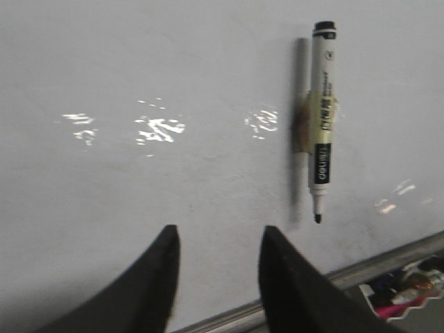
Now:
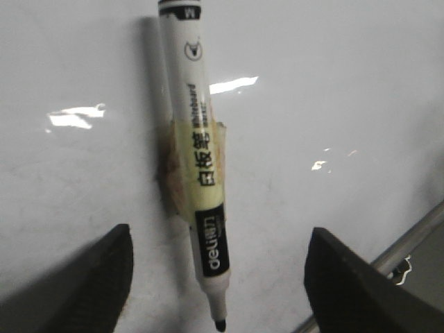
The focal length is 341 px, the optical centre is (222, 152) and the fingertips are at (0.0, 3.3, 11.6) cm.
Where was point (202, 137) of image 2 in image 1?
[326, 102]
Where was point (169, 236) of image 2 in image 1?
[292, 165]
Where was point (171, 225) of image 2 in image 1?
[294, 158]
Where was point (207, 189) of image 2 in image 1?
[325, 131]
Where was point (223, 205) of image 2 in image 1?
[331, 145]
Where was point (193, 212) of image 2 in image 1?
[314, 144]
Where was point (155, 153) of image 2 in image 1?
[292, 113]
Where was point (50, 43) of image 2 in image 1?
[255, 46]
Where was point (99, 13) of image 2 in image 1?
[279, 34]
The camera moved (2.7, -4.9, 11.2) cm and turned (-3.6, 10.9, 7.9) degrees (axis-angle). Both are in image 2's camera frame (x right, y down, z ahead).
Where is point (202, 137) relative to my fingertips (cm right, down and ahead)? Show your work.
In image 1: (326, 102)
Lens distortion: small
Corrected for the turn = (326, 102) rotated by (3.6, -10.9, -7.9) degrees = (250, 73)
Shift in y = 73 - 137 = -64 px
Pixels from centre = 73 - 152 = -79 px
Depth = (focal length * move down - pixels from centre * move ahead) / shift = (341 * (-4.9) - (-79) * 11.2) / (-64) = (-1670.9 - (-884.8)) / (-64) = -786.1 / (-64) = 12.3 cm
Right of the camera = (x - centre x) * depth / focal length = (202 - 222) * 12.3 / 341 = -0.7 cm
Down from the camera = (y - centre y) * depth / focal length = (137 - 152) * 12.3 / 341 = -0.5 cm
From the fingertips = (right, down, depth) - fingertips = (-0.7, -0.5, 12.3) - (0.0, 3.3, 11.6) = (-0.7, -3.8, 0.7) cm
Would closing now pinch that exact spot? no
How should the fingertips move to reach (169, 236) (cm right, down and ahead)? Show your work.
In image 1: (292, 165)
Lens distortion: small
Corrected for the turn = (292, 165) rotated by (3.6, -10.9, -7.9) degrees = (226, 138)
Shift in y = 138 - 236 = -98 px
Pixels from centre = 138 - 152 = -14 px
Depth = (focal length * move down - pixels from centre * move ahead) / shift = (341 * (-4.9) - (-14) * 11.2) / (-98) = (-1670.9 - (-156.8)) / (-98) = -1514.1 / (-98) = 15.4 cm
Right of the camera = (x - centre x) * depth / focal length = (169 - 222) * 15.4 / 341 = -2.4 cm
Down from the camera = (y - centre y) * depth / focal length = (236 - 152) * 15.4 / 341 = 3.8 cm
From the fingertips = (right, down, depth) - fingertips = (-2.4, 3.8, 15.4) - (0.0, 3.3, 11.6) = (-2.4, 0.5, 3.8) cm
Would closing now pinch that exact spot? no
